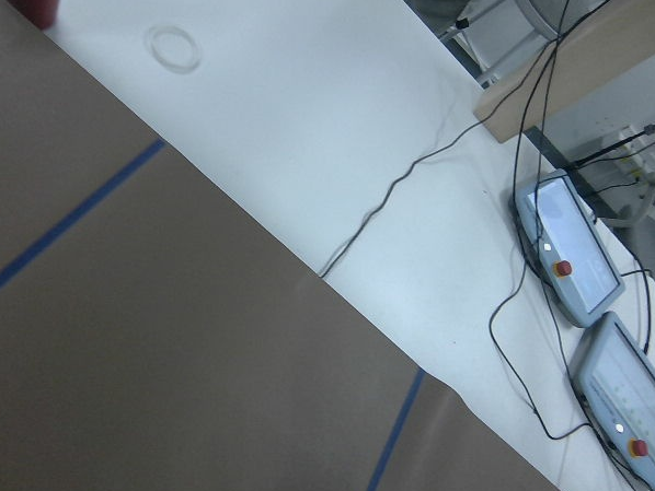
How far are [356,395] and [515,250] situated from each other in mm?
540

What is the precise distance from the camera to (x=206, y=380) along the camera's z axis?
1.557 feet

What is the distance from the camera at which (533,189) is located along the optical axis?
1.00 meters

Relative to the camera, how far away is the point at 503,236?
0.95 m

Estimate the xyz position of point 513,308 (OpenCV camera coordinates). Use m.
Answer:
(0.331, 0.113, 0.903)

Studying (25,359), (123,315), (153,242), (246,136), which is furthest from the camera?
(246,136)

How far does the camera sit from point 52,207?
44.8cm

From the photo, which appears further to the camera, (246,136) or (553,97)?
(553,97)

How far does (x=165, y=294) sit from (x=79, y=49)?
0.35m

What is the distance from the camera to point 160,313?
471 millimetres

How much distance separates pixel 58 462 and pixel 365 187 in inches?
21.71

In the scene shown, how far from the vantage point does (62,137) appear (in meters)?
0.47

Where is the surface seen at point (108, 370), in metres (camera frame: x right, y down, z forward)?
(-0.185, 0.106, 0.432)

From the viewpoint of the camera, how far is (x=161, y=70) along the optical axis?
668 mm

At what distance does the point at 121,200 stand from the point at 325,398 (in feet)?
0.94

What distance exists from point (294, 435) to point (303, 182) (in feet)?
1.20

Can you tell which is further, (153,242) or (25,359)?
(153,242)

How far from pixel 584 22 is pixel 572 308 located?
0.51 meters

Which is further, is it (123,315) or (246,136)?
(246,136)

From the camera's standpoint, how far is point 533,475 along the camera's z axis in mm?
655

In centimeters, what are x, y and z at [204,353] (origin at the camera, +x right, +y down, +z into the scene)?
(-11.6, 10.2, 48.1)

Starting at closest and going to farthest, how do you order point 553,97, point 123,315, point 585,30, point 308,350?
point 123,315, point 308,350, point 585,30, point 553,97

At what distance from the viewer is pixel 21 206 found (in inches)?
17.12
